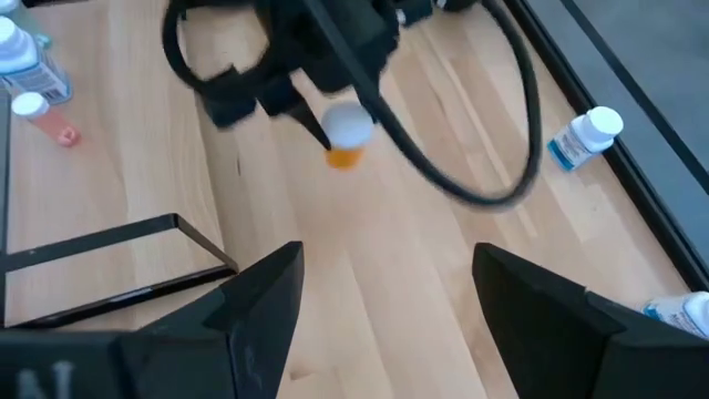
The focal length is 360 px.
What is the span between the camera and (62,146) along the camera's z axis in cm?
39.0

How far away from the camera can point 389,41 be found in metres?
0.208

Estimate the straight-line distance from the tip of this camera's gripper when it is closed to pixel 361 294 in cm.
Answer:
30.4

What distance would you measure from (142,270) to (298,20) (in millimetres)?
282

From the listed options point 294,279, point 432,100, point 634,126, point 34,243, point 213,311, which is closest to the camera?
point 213,311

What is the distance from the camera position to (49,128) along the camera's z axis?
1.185 feet

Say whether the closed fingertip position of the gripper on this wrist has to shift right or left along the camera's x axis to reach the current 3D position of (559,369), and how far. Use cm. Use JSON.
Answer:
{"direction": "right", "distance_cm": 2.8}

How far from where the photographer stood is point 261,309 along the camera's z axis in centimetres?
7.1

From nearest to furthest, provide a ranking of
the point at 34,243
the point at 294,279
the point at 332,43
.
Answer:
the point at 294,279 → the point at 332,43 → the point at 34,243

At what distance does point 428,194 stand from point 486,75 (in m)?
0.227

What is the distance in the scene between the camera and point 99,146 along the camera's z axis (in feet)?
1.290

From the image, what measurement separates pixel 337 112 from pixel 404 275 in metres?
0.204

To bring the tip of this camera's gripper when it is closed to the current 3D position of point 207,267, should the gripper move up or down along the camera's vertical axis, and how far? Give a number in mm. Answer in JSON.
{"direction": "down", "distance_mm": 54}

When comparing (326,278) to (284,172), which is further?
(284,172)

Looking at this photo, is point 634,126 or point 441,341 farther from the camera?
point 634,126

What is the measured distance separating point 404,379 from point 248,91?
0.316 meters

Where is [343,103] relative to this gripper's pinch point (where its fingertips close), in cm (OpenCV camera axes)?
(-2.0, -10.0, 21.3)

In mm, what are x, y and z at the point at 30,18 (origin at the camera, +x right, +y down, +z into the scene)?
(-387, -209, 420)

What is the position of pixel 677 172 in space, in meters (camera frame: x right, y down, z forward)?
(1.443, -0.097, 1.574)

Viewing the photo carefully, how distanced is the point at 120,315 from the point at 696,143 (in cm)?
226.7

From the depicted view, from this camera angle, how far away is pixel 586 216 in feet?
1.506

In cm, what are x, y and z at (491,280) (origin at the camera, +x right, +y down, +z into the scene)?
(3.6, 2.3, 9.3)

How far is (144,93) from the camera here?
1.394 feet

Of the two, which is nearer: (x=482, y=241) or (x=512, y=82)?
(x=482, y=241)

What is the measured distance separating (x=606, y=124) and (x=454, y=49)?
0.244 m

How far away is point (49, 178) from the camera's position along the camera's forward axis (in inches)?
14.73

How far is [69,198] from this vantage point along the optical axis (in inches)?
14.48
